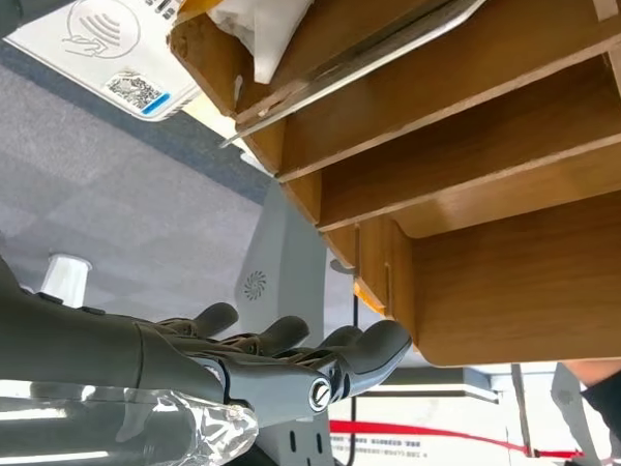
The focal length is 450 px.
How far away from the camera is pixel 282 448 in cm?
108.6

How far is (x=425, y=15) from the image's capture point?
0.398 feet

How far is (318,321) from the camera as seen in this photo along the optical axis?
4.441ft

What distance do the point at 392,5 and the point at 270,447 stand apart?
3.760ft

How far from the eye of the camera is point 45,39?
19.1cm

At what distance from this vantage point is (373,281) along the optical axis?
19.9 cm

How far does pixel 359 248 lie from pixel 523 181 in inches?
2.96

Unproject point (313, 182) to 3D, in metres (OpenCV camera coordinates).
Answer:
(0.001, -0.020, 0.181)

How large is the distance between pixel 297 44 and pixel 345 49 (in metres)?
0.02

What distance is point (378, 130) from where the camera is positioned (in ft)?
0.47

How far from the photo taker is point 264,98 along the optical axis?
5.69 inches

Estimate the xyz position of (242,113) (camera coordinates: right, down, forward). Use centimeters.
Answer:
(-2.3, -4.0, 15.0)

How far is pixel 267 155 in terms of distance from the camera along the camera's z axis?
0.16m
